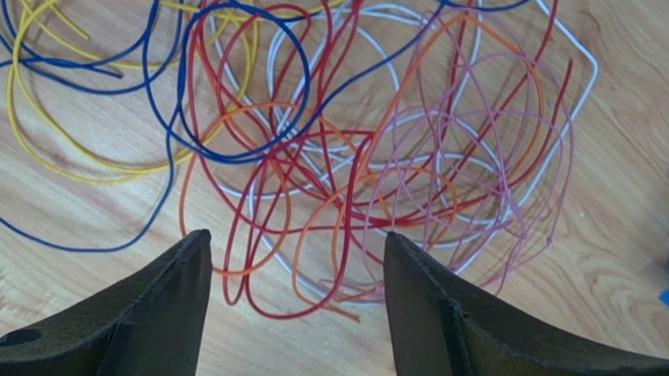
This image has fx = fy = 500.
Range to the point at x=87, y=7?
22.0 centimeters.
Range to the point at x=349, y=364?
30.5 centimeters.
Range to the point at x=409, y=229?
27.8 centimeters.
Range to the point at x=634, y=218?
29.4 centimeters.
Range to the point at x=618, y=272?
30.6 centimeters.
